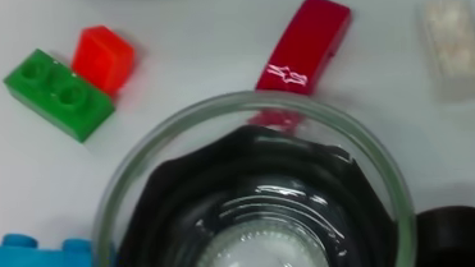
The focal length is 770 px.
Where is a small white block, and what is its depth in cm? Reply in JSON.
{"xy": [450, 33], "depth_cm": 25.8}
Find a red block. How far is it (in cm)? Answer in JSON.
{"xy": [103, 59], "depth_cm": 24.7}
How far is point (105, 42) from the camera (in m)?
0.249
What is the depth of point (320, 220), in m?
0.221
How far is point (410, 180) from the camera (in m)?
0.237
